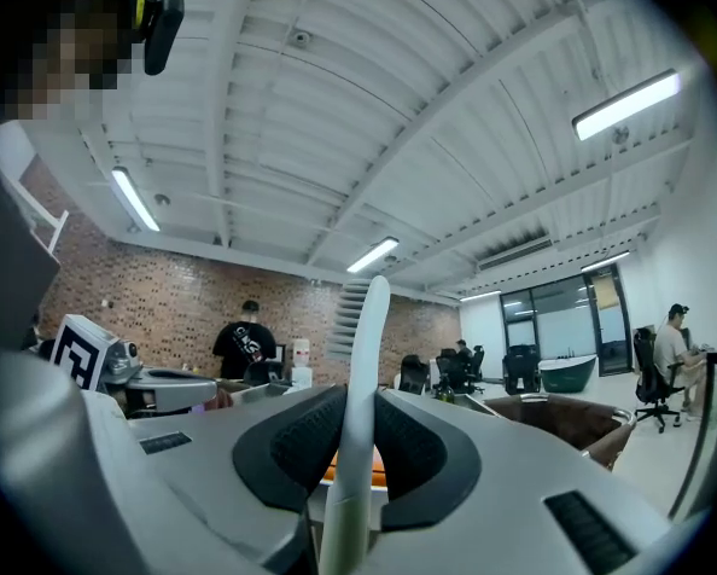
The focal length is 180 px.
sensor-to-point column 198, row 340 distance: 2.68 m
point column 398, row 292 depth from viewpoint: 5.62 m
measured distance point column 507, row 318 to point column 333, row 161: 6.51 m
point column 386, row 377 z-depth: 4.61 m
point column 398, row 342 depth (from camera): 5.17 m
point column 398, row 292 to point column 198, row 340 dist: 5.23 m
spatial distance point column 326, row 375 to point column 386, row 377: 1.78 m
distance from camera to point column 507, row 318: 5.01 m
